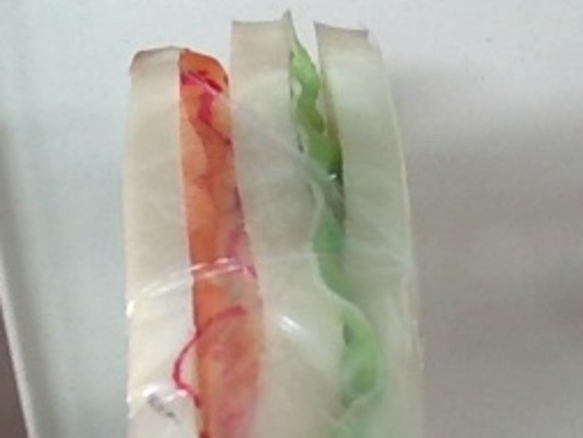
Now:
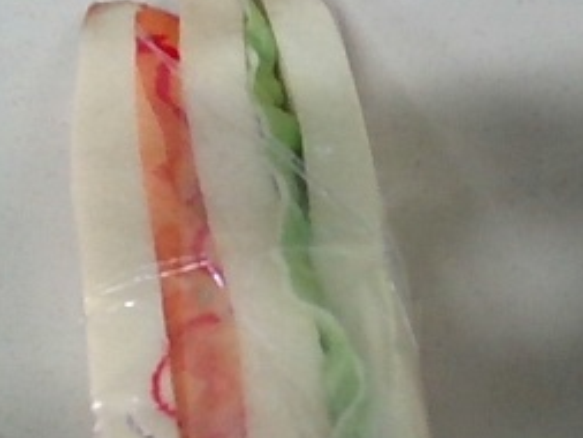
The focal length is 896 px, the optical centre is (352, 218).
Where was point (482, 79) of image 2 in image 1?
[449, 127]
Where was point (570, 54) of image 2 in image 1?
[505, 112]
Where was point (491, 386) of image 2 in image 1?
[452, 328]
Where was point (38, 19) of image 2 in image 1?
hidden
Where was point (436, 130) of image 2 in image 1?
[419, 159]
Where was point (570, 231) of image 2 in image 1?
[504, 226]
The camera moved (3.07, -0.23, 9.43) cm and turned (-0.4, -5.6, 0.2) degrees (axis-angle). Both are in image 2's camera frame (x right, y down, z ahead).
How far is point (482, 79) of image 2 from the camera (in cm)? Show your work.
Match in image 1: (449, 127)
Lens distortion: small
With the camera's turn undone = (449, 127) rotated by (0.4, 5.6, -0.2) degrees = (539, 119)
Parallax in x = 539 - 482 = 57 px
Pixels from centre = 539 - 352 = 187 px
Depth = (focal length × move right - pixels from centre × move ahead) / parallax = (896 × 3.07 - 187 × 9.43) / 57 = (2750.72 - 1763.41) / 57 = 987.31 / 57 = 17.3 cm
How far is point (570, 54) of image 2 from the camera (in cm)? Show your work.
Match in image 1: (505, 112)
Lens distortion: small
With the camera's turn undone = (505, 112) rotated by (0.4, 5.6, -0.2) degrees = (597, 103)
Parallax in y = 103 - 54 = 49 px
Pixels from centre = 103 - 218 = -115 px
Depth = (focal length × move down - pixels from centre × move ahead) / parallax = (896 × (-0.23) - (-115) × 9.43) / 49 = (-206.08 - (-1084.45)) / 49 = 878.37 / 49 = 17.9 cm
